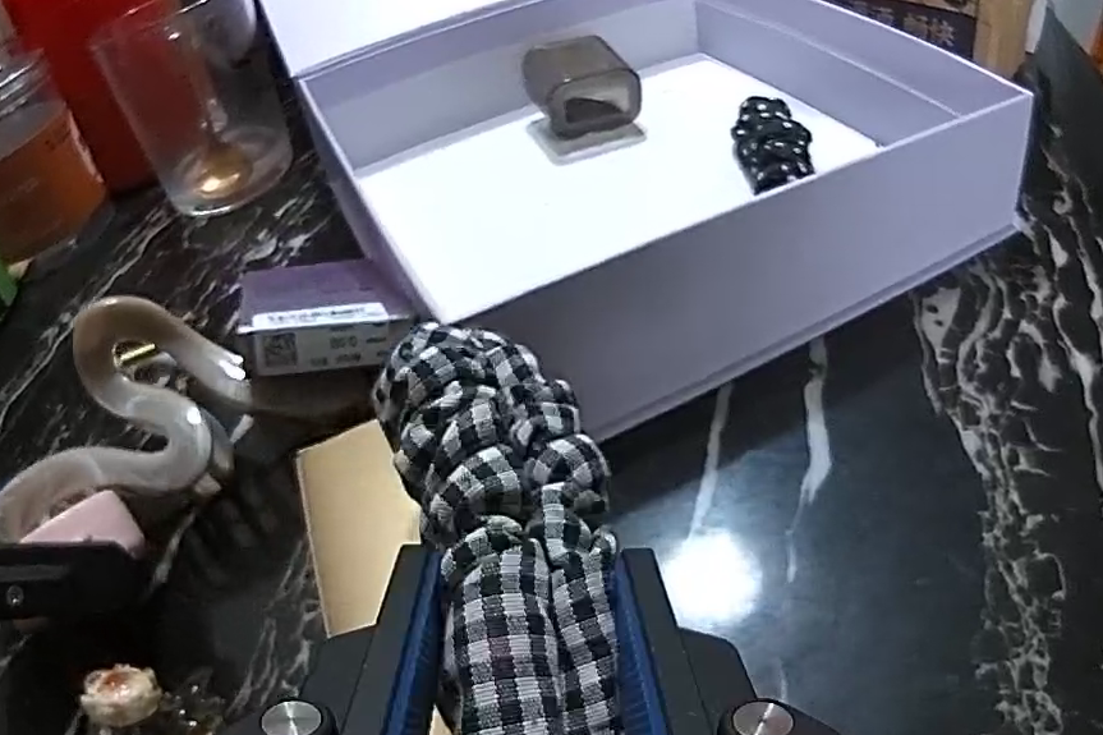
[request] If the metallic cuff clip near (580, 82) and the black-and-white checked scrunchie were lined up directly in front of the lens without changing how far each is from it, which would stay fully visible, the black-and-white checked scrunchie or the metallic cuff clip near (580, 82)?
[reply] the black-and-white checked scrunchie
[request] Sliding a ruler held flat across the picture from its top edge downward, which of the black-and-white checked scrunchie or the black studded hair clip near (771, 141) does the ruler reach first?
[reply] the black studded hair clip
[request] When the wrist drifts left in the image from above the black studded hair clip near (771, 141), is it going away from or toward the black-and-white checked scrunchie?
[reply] toward
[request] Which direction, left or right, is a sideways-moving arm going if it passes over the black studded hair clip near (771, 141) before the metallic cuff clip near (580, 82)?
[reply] left
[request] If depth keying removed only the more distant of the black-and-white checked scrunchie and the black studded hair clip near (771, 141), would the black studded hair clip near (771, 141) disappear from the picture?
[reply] yes
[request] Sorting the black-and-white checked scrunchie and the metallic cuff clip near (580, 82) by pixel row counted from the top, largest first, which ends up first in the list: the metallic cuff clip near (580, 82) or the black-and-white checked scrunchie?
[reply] the black-and-white checked scrunchie
